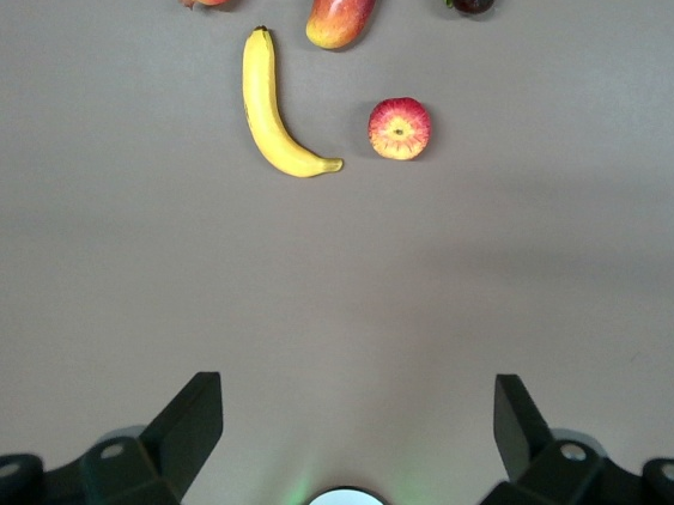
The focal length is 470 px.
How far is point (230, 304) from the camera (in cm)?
65.0
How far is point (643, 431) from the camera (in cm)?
67.2
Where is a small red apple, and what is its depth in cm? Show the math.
Location: (400, 121)
Edge pixels: (369, 128), (430, 128)
Size in the image = 430 − 369 = 61 px
Physical size ≈ 7.0 cm
Distance = focal length × physical size ÷ size in the image = 470 × 7.0 ÷ 61 = 53.9 cm
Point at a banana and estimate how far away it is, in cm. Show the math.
Location: (289, 157)
Edge pixels: (243, 54), (312, 175)
Size in the image = √((312 − 243)² + (175 − 54)²) = 139 px
Physical size ≈ 16.4 cm
Distance = focal length × physical size ÷ size in the image = 470 × 16.4 ÷ 139 = 55.5 cm
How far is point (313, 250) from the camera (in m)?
0.63
